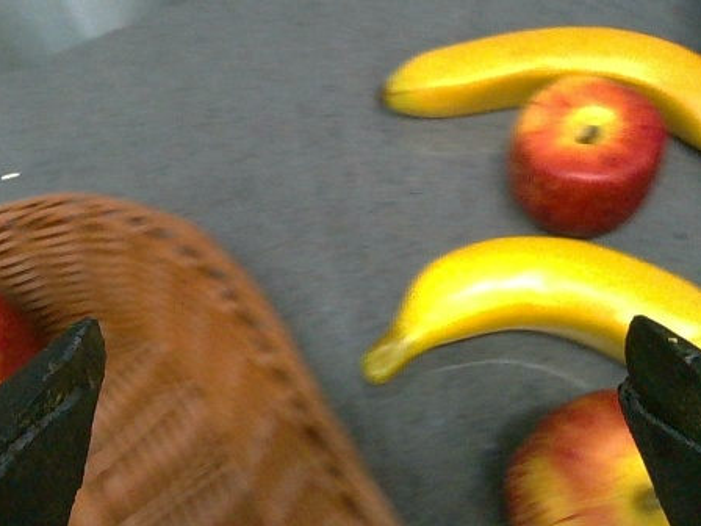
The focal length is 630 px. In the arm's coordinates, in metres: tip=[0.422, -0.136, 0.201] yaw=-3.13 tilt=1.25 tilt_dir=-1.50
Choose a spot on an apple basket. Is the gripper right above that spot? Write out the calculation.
Apple basket: pixel (222, 461)
Spot straight below the gripper: (386, 511)
Gap right in the picture ≈ -0.065 m
Gap up in the picture ≈ 0.034 m
Picture right, in the arm's axes = (cos(yaw), sin(yaw)) = (cos(-3.13), sin(-3.13)) = (-1.000, -0.012)
Picture up, in the arm's axes = (-sin(yaw), cos(yaw)) = (0.012, -1.000)
Move = gap right * picture right + gap up * picture up = -0.065 * (-1.000, -0.012) + 0.034 * (0.012, -1.000) = (0.065, -0.033) m
New position = tip + move = (0.422, -0.136) + (0.065, -0.033) = (0.487, -0.169) m
Length of the move = sqrt(0.065^2 + (-0.033)^2) = 0.073 m
Lined up (within 0.02 m)? 0.073 >= 0.02, so no
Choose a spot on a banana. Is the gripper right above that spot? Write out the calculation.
Banana: pixel (487, 74)
Spot straight below the gripper: (386, 511)
Gap right in the picture ≈ 0.074 m
Gap up in the picture ≈ 0.225 m
Picture right, in the arm's axes = (cos(yaw), sin(yaw)) = (cos(-3.13), sin(-3.13)) = (-1.000, -0.012)
Picture up, in the arm's axes = (-sin(yaw), cos(yaw)) = (0.012, -1.000)
Move = gap right * picture right + gap up * picture up = 0.074 * (-1.000, -0.012) + 0.225 * (0.012, -1.000) = (-0.071, -0.226) m
New position = tip + move = (0.422, -0.136) + (-0.071, -0.226) = (0.351, -0.362) m
Length of the move = sqrt((-0.071)^2 + (-0.226)^2) = 0.237 m
Lined up (within 0.02 m)? 0.237 >= 0.02, so no
